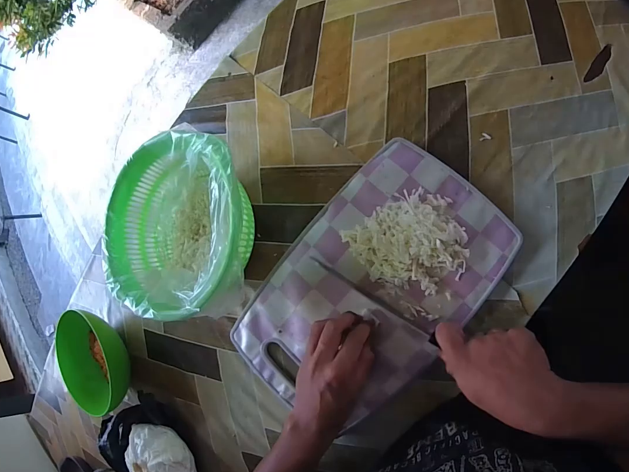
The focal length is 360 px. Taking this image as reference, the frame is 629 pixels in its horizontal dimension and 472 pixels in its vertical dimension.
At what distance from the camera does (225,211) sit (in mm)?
366

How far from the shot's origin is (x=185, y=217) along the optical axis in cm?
50.8

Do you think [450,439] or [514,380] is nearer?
[514,380]

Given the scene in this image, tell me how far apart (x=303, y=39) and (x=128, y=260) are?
41.9 cm

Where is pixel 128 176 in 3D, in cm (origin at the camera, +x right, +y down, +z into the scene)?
(-25.8, -7.4, 44.3)

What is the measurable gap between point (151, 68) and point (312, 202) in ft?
7.423

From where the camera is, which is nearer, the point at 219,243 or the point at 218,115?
the point at 219,243

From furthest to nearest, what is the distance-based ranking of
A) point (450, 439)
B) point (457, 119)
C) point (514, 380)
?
1. point (457, 119)
2. point (450, 439)
3. point (514, 380)

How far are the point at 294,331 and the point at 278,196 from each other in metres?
0.182

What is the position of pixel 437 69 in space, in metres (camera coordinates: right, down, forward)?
(0.161, -0.224, 0.424)

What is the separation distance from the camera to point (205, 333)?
1.679 ft

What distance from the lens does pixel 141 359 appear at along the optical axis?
21.85 inches

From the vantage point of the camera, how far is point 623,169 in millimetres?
328

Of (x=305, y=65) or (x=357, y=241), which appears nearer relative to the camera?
(x=357, y=241)

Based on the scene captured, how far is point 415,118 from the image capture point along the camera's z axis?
428 millimetres

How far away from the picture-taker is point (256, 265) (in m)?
0.492

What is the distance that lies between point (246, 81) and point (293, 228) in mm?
254

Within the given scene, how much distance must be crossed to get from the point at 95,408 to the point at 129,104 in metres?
2.246

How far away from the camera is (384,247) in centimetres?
40.0

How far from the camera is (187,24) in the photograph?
5.855ft

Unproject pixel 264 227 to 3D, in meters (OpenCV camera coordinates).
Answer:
(-0.069, -0.011, 0.490)

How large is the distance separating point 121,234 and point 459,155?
461 millimetres

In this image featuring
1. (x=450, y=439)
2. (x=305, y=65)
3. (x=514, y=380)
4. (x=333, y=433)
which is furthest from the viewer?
(x=305, y=65)
